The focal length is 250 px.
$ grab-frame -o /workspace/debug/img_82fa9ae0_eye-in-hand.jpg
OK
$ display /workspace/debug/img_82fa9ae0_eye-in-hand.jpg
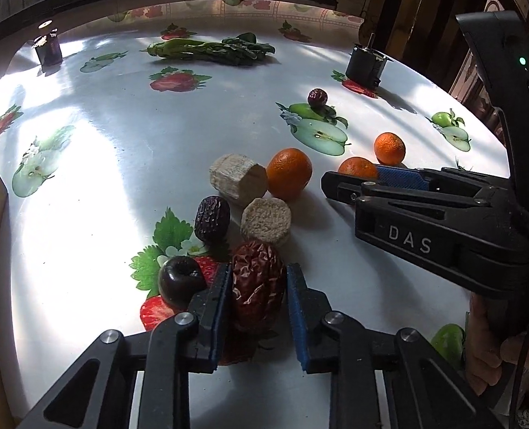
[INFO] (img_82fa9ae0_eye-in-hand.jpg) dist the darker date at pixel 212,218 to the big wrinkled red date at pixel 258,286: 4.6 cm
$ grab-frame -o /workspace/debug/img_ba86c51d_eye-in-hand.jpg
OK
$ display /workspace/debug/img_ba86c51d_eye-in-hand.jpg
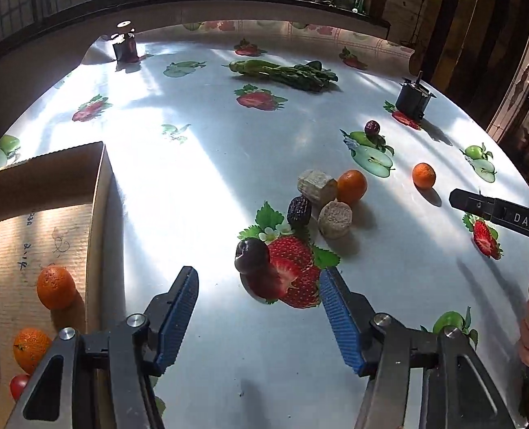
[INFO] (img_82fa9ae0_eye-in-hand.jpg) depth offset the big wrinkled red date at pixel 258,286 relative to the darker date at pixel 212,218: -2.7 cm
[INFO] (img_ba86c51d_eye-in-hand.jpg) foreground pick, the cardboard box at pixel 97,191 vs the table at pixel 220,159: the cardboard box
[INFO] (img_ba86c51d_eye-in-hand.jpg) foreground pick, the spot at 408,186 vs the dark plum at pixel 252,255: the dark plum at pixel 252,255
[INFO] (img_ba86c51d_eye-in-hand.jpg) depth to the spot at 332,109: 34.4 cm
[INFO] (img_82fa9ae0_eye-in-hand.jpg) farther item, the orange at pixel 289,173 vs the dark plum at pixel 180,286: the orange
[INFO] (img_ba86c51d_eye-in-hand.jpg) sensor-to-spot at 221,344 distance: 14.5 cm
